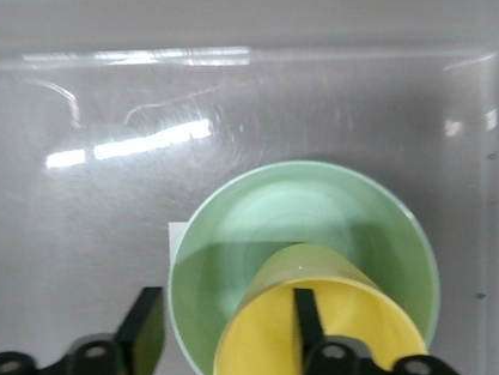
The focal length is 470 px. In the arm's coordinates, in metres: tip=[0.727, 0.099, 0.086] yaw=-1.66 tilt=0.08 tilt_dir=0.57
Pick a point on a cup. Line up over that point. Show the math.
Cup: at (269, 349)
Where the gripper would land: (226, 328)
Offset right in the image ≈ 0.014 m
Offset up in the image ≈ -0.020 m
Image right, in the arm's axes = (cos(yaw), sin(yaw)) = (cos(-1.66), sin(-1.66)) = (-0.089, -0.996)
Image up, in the arm's axes = (-sin(yaw), cos(yaw)) = (0.996, -0.089)
Move = offset right × image right + offset up × image up = 0.014 × (-0.089, -0.996) + (-0.020) × (0.996, -0.089) = (-0.021, -0.012) m
Goal = tip + move = (0.727, 0.099) + (-0.021, -0.012) = (0.706, 0.087) m
Length of the move = √((-0.021)² + (-0.012)²) = 0.024 m
Lined up before the move (within 0.02 m)? 0.024 ≥ 0.02, so no
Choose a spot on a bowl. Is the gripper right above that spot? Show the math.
Bowl: at (286, 218)
Where the gripper would land: (226, 328)
Offset right in the image ≈ 0.023 m
Offset up in the image ≈ 0.026 m
Image right, in the arm's axes = (cos(yaw), sin(yaw)) = (cos(-1.66), sin(-1.66)) = (-0.089, -0.996)
Image up, in the arm's axes = (-sin(yaw), cos(yaw)) = (0.996, -0.089)
Move = offset right × image right + offset up × image up = 0.023 × (-0.089, -0.996) + 0.026 × (0.996, -0.089) = (0.024, -0.025) m
Goal = tip + move = (0.727, 0.099) + (0.024, -0.025) = (0.751, 0.074) m
Length of the move = √(0.024² + (-0.025)²) = 0.035 m
Lined up (within 0.02 m)? 0.035 ≥ 0.02, so no
